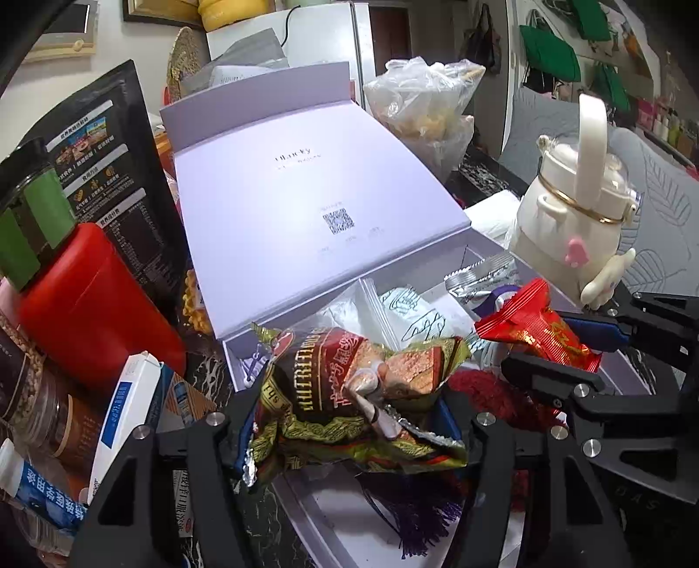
Work out which of the surface at x=544, y=313 and the surface at x=211, y=145 is closer to the camera.

the surface at x=544, y=313

From this vantage point, how far off is the surface at x=393, y=125 (inches)?

11.0 inches

Measure the straight-line distance from the surface at x=544, y=313 to the surface at x=186, y=243. Use inches.

12.0 inches

what is distance of the surface at x=273, y=196 to the camera
Use inches.

7.8 inches

What is the distance between the camera and the surface at x=510, y=138 (inches)?

24.9 inches

Estimate the camera's range to the surface at x=186, y=243. Use inches.

9.5 inches

Depth to the surface at x=180, y=120, please. Use inches.

7.6 inches

